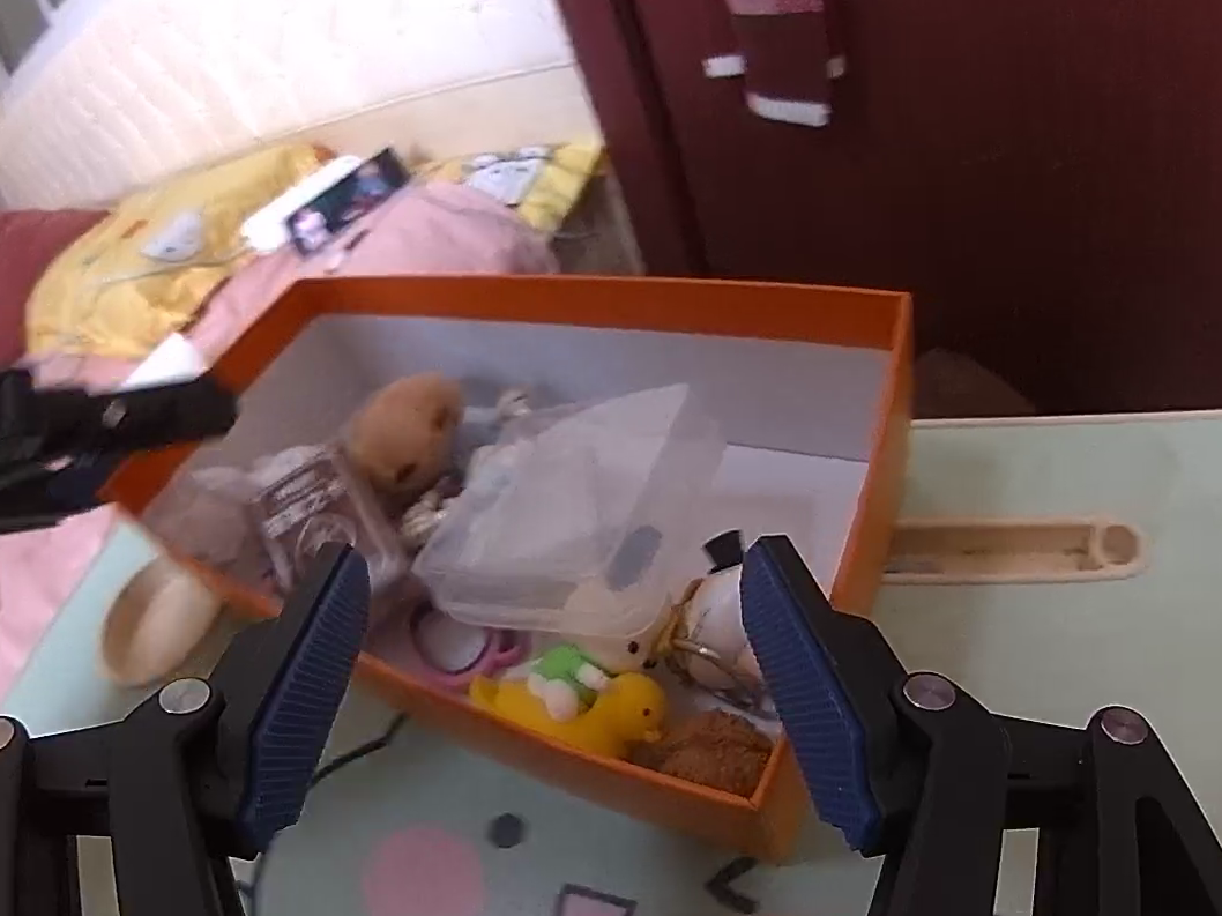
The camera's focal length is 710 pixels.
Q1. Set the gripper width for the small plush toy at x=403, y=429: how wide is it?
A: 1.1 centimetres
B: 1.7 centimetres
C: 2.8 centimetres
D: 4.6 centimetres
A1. D

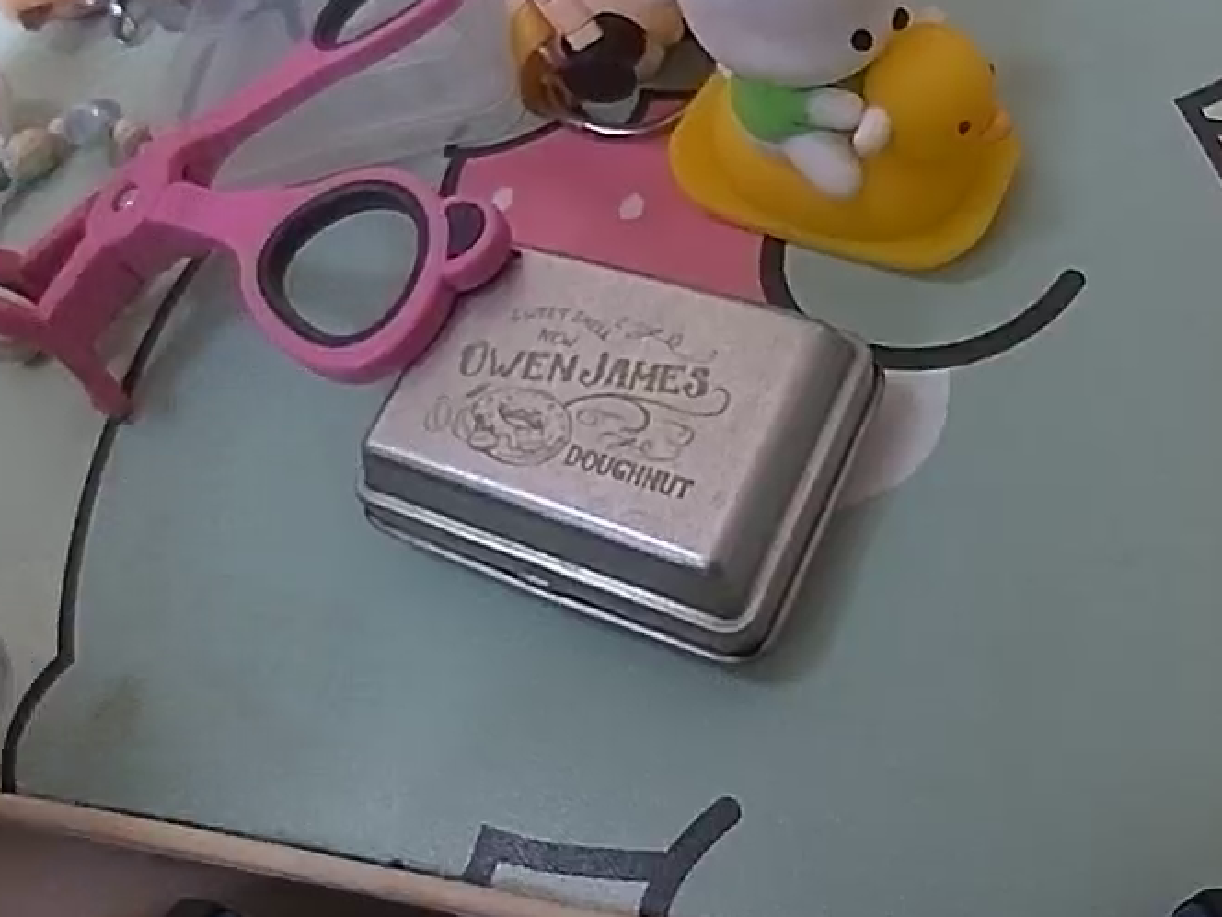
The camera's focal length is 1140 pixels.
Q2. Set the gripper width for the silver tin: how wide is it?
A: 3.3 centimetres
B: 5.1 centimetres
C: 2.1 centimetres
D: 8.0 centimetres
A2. B

